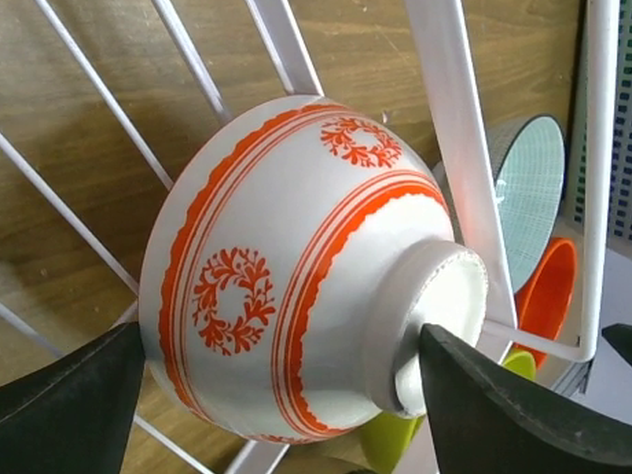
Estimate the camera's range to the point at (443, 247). The scene depth at the point at (443, 247) is 13.8 cm.
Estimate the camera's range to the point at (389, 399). The scene depth at the point at (389, 399) is 13.2 cm.
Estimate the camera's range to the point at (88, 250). The scene depth at the point at (88, 250) is 18.6 cm.
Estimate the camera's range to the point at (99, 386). The scene depth at the point at (99, 386) is 11.2 cm.
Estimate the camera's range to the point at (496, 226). The scene depth at the point at (496, 226) is 16.6 cm.
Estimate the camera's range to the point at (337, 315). The scene depth at the point at (337, 315) is 12.5 cm.
